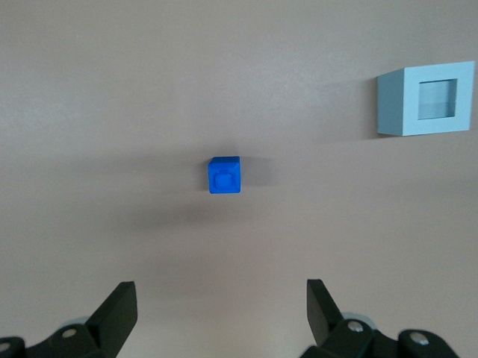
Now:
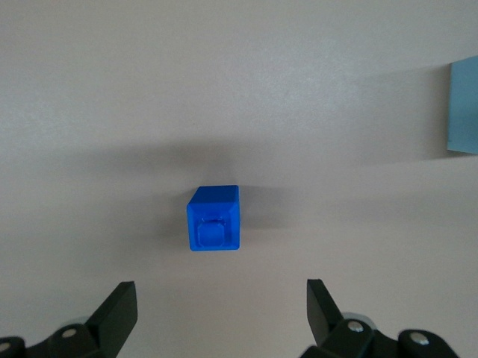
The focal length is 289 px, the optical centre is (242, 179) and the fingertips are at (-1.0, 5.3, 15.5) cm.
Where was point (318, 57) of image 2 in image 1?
[291, 72]
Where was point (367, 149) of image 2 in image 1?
[325, 132]
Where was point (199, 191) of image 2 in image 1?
[214, 158]
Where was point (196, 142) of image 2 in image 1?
[212, 127]
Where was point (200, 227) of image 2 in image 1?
[217, 177]
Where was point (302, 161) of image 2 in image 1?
[282, 140]
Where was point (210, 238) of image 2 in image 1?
[223, 184]
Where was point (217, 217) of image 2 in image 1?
[227, 171]
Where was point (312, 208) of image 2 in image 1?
[290, 172]
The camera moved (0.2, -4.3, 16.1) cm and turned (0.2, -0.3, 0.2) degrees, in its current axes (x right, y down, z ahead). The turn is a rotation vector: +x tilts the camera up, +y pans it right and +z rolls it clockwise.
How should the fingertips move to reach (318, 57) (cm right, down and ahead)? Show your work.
Same point in image 1: (291, 72)
Lens distortion: small
Corrected for the turn = (291, 72) rotated by (-0.2, 0.3, -0.2) degrees = (292, 73)
Parallax in x = 292 - 318 = -26 px
Pixels from centre = 292 - 242 = 50 px
Depth = (focal length * move right - pixels from centre * move ahead) / parallax = (289 * 0.2 - 50 * 16.1) / (-26) = (57.8 - 805) / (-26) = -747.2 / (-26) = 28.7 cm
Right of the camera = (x - centre x) * depth / focal length = (318 - 242) * 28.7 / 289 = 7.5 cm
Down from the camera = (y - centre y) * depth / focal length = (57 - 179) * 28.7 / 289 = -12.1 cm
Offset = (right, down, depth) - fingertips = (7.5, -12.1, 28.7) - (-1.0, 5.3, 15.5) = (8.5, -17.4, 13.2) cm
Would the fingertips close on that exact spot? no
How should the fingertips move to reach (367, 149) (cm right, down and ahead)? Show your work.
Same point in image 1: (325, 132)
Lens distortion: small
Corrected for the turn = (325, 132) rotated by (-0.2, 0.3, -0.2) degrees = (326, 133)
Parallax in x = 326 - 367 = -41 px
Pixels from centre = 326 - 242 = 84 px
Depth = (focal length * move right - pixels from centre * move ahead) / parallax = (289 * 0.2 - 84 * 16.1) / (-41) = (57.8 - 1352.4) / (-41) = -1294.6 / (-41) = 31.6 cm
Right of the camera ≈ 13.8 cm
Down from the camera ≈ -3.3 cm
Offset = (right, down, depth) - fingertips = (13.8, -3.3, 31.6) - (-1.0, 5.3, 15.5) = (14.8, -8.6, 16.1) cm
Would the fingertips close on that exact spot? no
